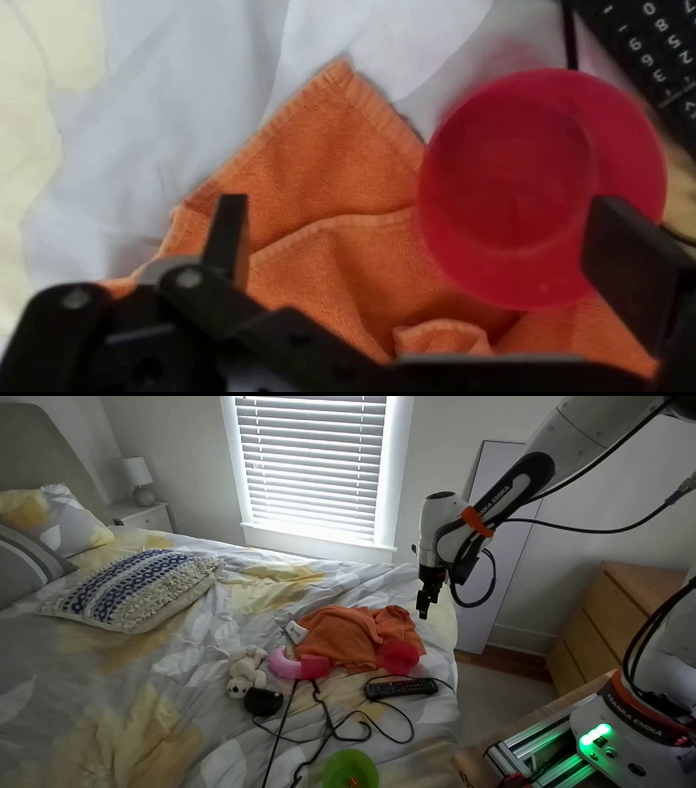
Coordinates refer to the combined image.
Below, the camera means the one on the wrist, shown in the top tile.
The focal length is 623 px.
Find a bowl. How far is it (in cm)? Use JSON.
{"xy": [541, 182], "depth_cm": 34.0}
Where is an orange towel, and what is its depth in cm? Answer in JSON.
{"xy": [348, 249], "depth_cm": 34.6}
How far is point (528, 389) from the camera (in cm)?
9.0
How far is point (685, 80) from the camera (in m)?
0.31
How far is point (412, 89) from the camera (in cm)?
33.0
